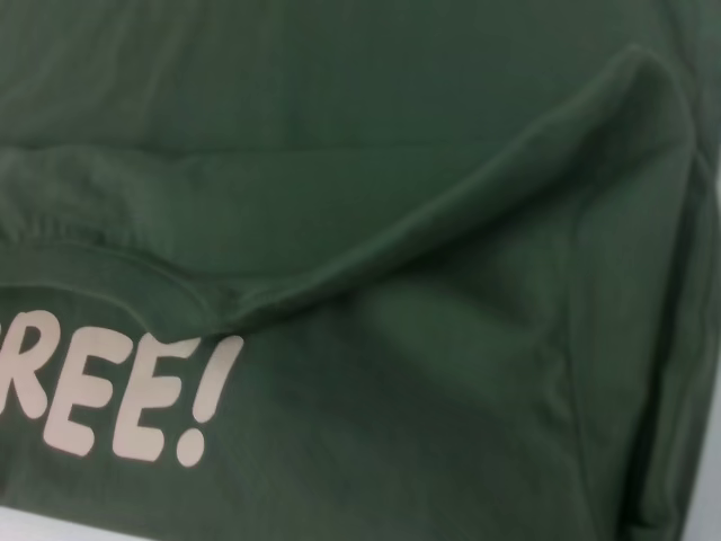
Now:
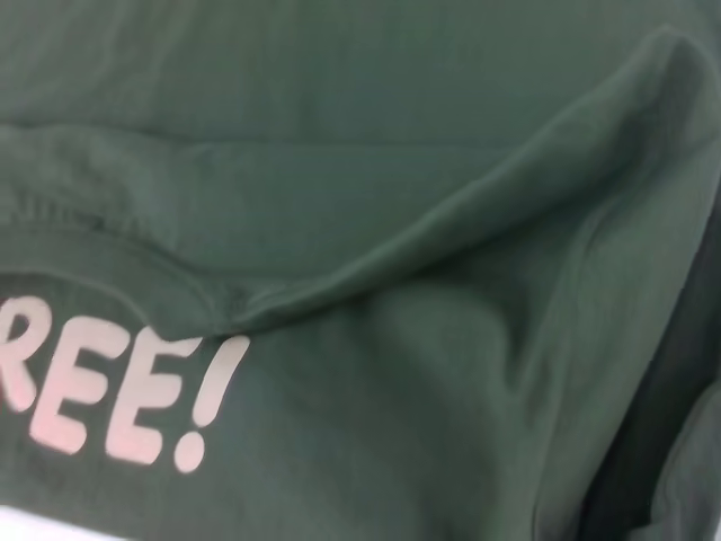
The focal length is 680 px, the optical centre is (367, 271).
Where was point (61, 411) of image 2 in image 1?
[71, 417]
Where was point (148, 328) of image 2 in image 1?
[149, 333]
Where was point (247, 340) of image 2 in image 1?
[241, 340]
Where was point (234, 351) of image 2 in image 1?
[230, 350]
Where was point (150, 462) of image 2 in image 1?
[153, 459]
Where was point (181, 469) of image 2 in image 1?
[183, 464]
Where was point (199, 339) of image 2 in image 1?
[197, 341]
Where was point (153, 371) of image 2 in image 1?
[155, 373]
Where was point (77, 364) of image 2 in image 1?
[85, 371]
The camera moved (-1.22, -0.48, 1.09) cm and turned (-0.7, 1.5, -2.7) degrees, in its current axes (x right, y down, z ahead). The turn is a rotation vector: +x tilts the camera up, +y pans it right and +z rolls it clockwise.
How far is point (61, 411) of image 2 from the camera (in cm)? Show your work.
Match in image 1: (71, 417)
Lens distortion: small
Without the rotation = (71, 417) rotated by (0.7, -1.5, 2.7) degrees = (44, 395)
Shift in x = 44 - 61 = -17 px
Pixels from centre = 44 - 367 = -323 px
Depth = (focal length * move right - pixels from centre * move ahead) / shift = (680 * (-1.22) - (-323) * 1.09) / (-17) = (-829.6 - (-352.07)) / (-17) = -477.53 / (-17) = 28.1 cm
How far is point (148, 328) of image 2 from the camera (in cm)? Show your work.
Match in image 1: (149, 333)
Lens distortion: small
Without the rotation = (149, 333) rotated by (0.7, -1.5, 2.7) degrees = (127, 314)
Shift in x = 127 - 148 = -21 px
Pixels from centre = 127 - 367 = -240 px
Depth = (focal length * move right - pixels from centre * move ahead) / shift = (680 * (-1.22) - (-240) * 1.09) / (-21) = (-829.6 - (-261.6)) / (-21) = -568 / (-21) = 27.0 cm
